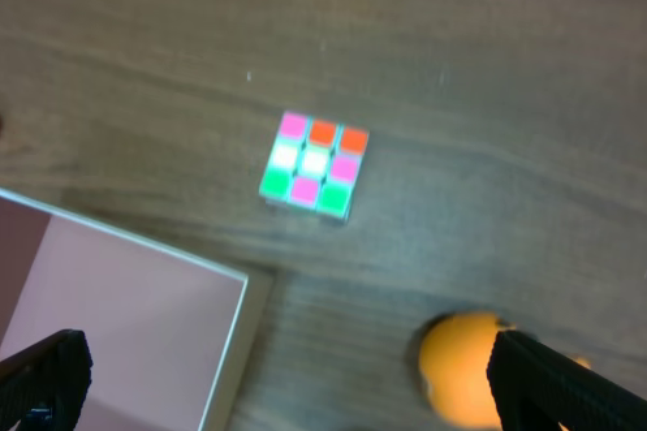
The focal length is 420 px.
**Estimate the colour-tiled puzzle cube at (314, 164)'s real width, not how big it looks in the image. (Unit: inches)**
2.2 inches or so.

